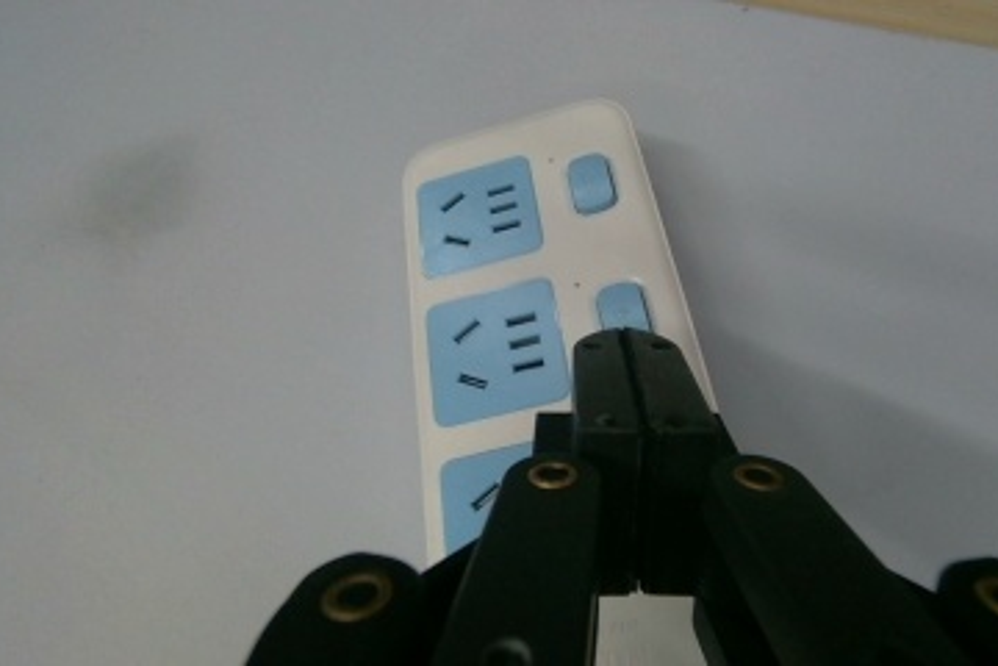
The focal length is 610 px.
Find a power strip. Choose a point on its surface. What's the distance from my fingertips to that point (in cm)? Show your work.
Where the fingertips would meet: pixel (606, 367), depth ≈ 11.2 cm
Power strip: pixel (541, 265), depth ≈ 15.5 cm
Ahead = object depth - fingertip depth = 15.5 - 11.2 = 4.3 cm
Right of the fingertips ≈ -1.3 cm
Down from the fingertips ≈ -2.4 cm
Total distance = sqrt(ahead^2 + right^2 + down^2) = sqrt(4.3^2 + (-1.3)^2 + (-2.4)^2) = 5.1 cm
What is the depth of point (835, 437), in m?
0.150
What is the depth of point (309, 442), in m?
0.181
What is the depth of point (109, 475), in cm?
19.4
